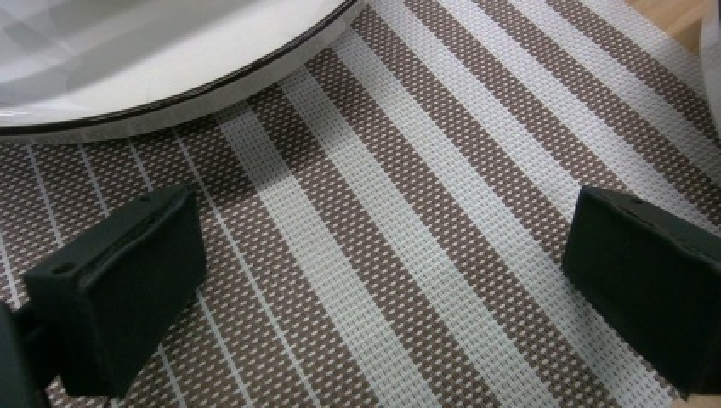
[INFO] camera-to-point at (147,254) distance (centimeters): 6.5
[INFO] the point at (141,272) depth from viewpoint (centimeters): 6.3
[INFO] sensor-to-point at (502,250) distance (centimeters): 9.6
[INFO] the point at (247,294) camera range (centimeters): 9.1
